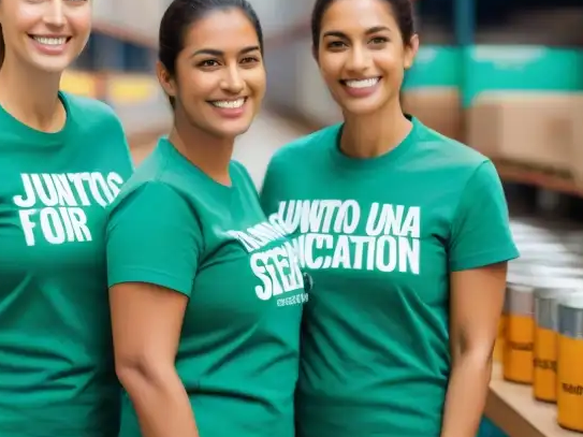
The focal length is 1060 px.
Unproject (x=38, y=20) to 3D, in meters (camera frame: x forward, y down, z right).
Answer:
(1.88, -0.36, -0.46)

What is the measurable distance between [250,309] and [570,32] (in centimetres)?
429

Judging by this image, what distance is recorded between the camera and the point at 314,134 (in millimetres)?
2261

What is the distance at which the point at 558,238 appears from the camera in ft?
12.6

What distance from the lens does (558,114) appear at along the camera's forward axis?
14.1ft

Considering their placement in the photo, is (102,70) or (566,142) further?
(102,70)

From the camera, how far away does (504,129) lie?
4370mm

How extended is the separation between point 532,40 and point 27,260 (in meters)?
4.48

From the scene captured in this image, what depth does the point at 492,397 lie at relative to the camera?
8.79ft

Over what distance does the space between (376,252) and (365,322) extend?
0.43 ft

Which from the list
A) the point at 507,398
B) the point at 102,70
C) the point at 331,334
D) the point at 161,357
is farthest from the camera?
the point at 102,70

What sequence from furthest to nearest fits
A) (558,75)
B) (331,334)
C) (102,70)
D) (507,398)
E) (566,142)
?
(102,70) > (558,75) > (566,142) > (507,398) > (331,334)

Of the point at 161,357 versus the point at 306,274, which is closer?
the point at 161,357

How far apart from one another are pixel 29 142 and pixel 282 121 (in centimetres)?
937

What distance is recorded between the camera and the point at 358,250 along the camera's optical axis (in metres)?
1.99

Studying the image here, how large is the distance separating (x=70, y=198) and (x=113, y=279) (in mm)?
270

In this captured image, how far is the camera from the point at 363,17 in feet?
6.56

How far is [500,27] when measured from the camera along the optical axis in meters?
6.20

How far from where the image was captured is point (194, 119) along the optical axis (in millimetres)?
1830

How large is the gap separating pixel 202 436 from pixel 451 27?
19.1ft

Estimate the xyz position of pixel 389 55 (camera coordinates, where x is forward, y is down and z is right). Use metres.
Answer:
(2.01, -0.31, 0.18)

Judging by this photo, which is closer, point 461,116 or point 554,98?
point 554,98

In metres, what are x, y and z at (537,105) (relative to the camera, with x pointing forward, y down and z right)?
(4.34, -0.45, 0.98)
